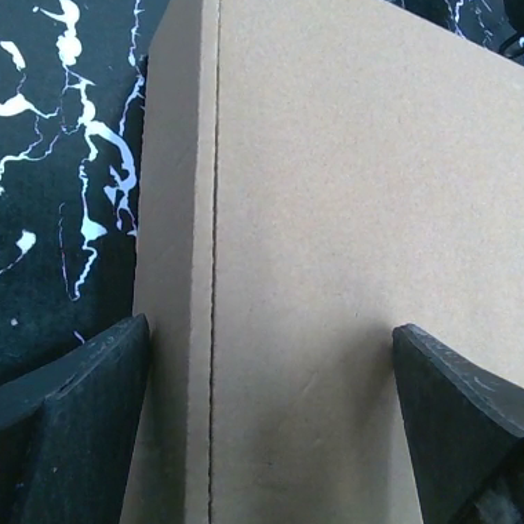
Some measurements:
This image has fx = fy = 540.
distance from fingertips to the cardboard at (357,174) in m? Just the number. 0.056
